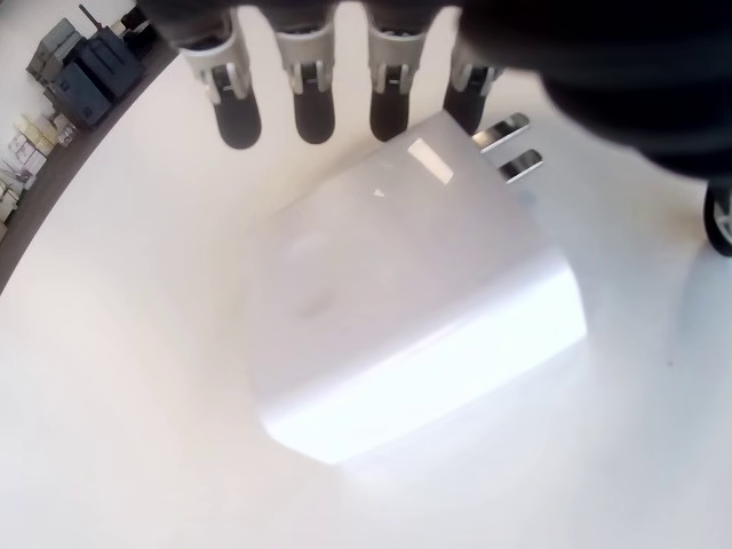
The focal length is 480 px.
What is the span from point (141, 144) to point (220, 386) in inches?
9.74

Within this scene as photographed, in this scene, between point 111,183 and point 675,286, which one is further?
point 111,183

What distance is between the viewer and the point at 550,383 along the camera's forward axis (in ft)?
0.27

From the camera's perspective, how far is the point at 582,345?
8.3 centimetres

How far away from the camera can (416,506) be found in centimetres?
8.2

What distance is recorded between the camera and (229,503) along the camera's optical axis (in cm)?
10.2

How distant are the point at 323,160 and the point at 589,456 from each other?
127 millimetres

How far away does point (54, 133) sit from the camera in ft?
13.39

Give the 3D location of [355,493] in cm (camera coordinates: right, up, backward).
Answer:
(-0.2, -4.2, -9.0)

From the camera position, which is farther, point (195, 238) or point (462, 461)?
point (195, 238)

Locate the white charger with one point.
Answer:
(412, 297)

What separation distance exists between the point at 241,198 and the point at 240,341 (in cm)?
6.7

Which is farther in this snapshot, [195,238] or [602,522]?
[195,238]

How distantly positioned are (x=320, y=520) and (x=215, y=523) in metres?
0.03

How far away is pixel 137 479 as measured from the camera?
0.12 m

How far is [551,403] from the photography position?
81 millimetres

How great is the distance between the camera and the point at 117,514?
0.12m

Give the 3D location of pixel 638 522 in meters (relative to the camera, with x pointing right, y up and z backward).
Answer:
(0.046, -0.040, -0.060)
